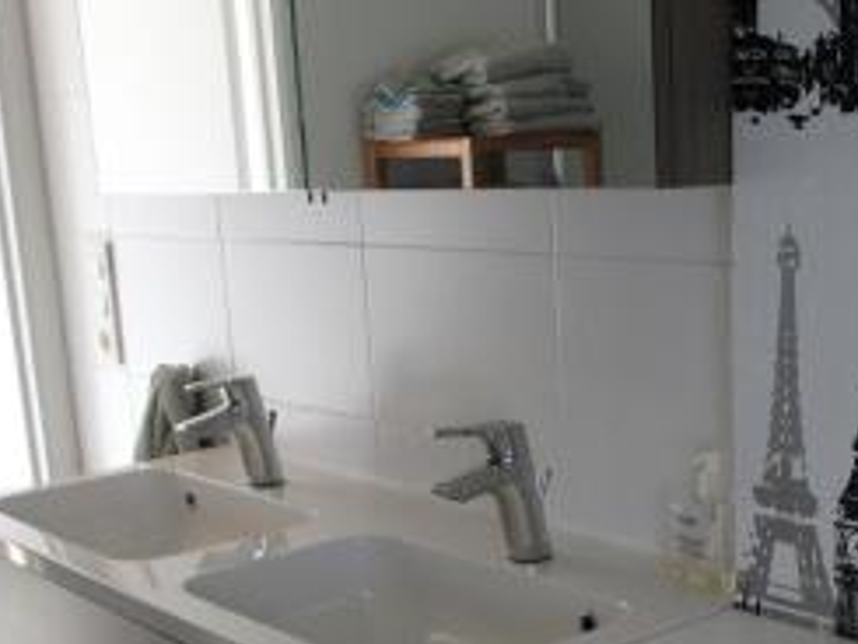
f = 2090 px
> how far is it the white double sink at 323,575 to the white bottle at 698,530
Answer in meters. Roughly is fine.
about 0.5 m
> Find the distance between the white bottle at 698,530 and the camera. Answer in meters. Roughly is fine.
about 2.6 m
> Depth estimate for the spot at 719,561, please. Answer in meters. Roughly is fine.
about 2.5 m
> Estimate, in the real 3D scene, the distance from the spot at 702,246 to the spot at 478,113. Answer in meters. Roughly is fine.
about 0.3 m
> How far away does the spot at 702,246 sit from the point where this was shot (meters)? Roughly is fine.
about 2.4 m
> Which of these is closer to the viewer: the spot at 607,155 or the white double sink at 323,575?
the spot at 607,155
